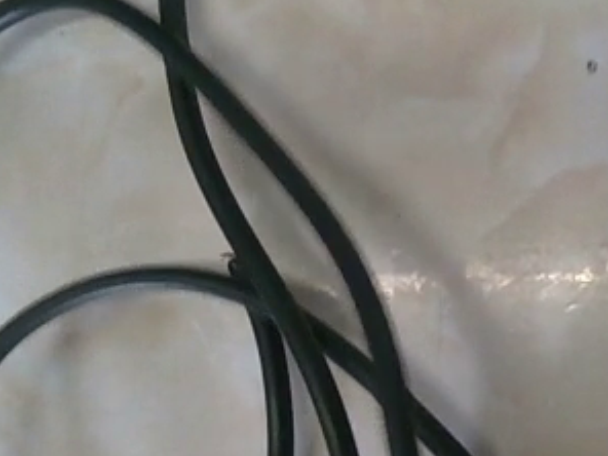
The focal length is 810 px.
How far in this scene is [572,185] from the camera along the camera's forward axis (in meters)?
0.09

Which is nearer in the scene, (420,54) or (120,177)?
(420,54)

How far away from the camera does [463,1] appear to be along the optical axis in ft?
0.30

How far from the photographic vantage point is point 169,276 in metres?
0.11

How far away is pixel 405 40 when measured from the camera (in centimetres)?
9.5

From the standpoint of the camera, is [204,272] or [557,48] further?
[204,272]

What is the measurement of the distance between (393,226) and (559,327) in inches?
0.91

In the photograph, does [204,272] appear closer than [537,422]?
No

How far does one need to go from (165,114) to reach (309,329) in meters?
0.04

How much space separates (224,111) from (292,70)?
1.0cm

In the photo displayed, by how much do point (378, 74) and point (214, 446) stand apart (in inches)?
2.09

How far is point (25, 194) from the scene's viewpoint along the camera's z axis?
12.7 centimetres

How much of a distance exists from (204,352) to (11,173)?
4.2cm

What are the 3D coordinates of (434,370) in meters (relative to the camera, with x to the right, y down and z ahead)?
(0.015, 0.017, 0.093)

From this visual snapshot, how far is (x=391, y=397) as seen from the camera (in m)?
0.09

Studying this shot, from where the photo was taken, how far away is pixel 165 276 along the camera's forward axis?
0.366ft

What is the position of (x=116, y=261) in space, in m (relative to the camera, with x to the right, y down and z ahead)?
(-0.026, 0.005, 0.118)

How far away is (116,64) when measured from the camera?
118 mm

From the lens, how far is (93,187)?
12.0 centimetres

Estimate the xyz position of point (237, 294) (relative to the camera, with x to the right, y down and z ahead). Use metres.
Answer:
(-0.008, 0.009, 0.105)
